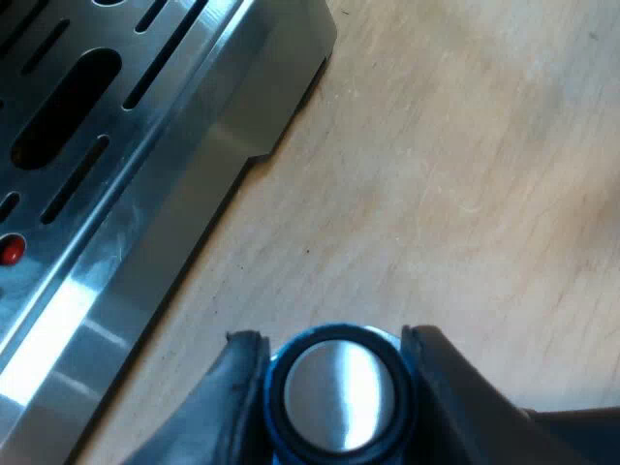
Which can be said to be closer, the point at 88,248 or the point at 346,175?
the point at 88,248

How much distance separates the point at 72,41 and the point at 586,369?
223 millimetres

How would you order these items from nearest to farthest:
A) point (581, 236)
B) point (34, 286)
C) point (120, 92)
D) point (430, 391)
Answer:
point (430, 391), point (34, 286), point (120, 92), point (581, 236)

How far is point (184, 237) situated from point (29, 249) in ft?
0.16

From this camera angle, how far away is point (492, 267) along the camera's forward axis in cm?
22.9

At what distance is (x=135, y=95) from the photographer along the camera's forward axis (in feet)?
0.68

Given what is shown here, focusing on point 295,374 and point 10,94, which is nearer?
point 295,374

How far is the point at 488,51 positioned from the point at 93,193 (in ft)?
0.62

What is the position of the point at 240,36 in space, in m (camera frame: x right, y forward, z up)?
(-0.028, 0.217, 0.078)

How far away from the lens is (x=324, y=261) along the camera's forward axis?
0.24m

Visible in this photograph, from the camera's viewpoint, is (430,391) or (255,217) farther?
(255,217)

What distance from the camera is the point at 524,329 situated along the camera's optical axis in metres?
0.22

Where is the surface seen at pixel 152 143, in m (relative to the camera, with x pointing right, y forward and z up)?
(-0.056, 0.198, 0.035)

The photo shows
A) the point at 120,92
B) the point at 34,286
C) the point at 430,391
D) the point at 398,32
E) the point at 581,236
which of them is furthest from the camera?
the point at 398,32

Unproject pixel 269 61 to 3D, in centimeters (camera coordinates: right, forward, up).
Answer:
(-1.9, 22.7, 7.1)

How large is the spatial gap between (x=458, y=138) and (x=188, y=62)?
118 millimetres

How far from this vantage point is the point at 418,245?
0.24 meters

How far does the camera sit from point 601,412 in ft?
0.59

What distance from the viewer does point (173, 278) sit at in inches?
8.24

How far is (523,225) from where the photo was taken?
23.5 centimetres

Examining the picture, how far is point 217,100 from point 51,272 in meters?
0.08

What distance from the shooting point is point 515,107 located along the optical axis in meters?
0.26

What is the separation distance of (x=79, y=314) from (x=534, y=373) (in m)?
0.15
